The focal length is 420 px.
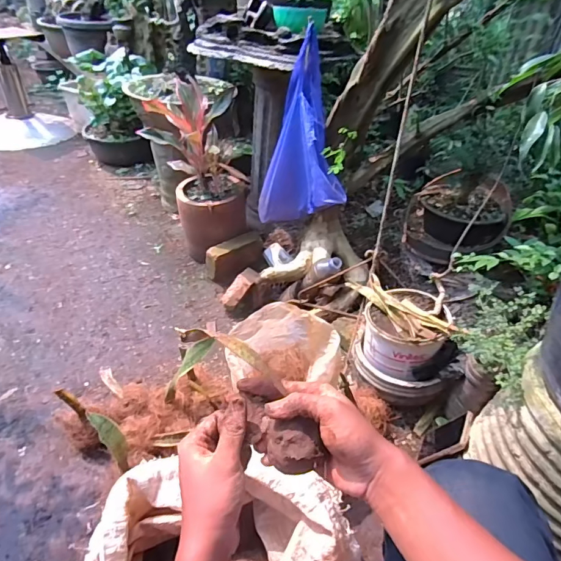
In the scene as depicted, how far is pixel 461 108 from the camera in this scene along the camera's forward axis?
1.009m

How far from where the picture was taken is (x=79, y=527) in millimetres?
769

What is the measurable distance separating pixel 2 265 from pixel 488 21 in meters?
1.599

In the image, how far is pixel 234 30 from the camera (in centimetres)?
114.7

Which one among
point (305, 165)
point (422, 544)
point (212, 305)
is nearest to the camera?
point (422, 544)

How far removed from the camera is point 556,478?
0.575 metres

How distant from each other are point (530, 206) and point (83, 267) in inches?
60.81

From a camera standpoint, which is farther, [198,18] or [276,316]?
[198,18]

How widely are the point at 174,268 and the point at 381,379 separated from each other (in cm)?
79.6

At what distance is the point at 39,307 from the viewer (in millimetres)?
1236

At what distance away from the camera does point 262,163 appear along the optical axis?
4.907 ft

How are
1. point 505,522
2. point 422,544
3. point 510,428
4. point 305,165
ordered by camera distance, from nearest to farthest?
1. point 422,544
2. point 505,522
3. point 510,428
4. point 305,165

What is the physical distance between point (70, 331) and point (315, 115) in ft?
2.911

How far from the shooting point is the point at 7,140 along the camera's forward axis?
218.9cm

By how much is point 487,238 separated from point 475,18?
582 mm

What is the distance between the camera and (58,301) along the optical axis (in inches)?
49.64

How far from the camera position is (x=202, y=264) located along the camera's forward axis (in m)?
1.427

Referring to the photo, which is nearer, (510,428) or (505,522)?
(505,522)

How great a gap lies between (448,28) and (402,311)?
80.4 centimetres

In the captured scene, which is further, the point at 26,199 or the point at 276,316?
the point at 26,199

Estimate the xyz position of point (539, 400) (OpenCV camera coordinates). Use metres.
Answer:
(0.366, 0.170, 0.594)

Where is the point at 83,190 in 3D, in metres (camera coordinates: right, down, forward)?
(-0.872, -0.393, 1.852)

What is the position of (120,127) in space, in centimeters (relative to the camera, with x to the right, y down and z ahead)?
(-74.8, -70.9, 197.2)
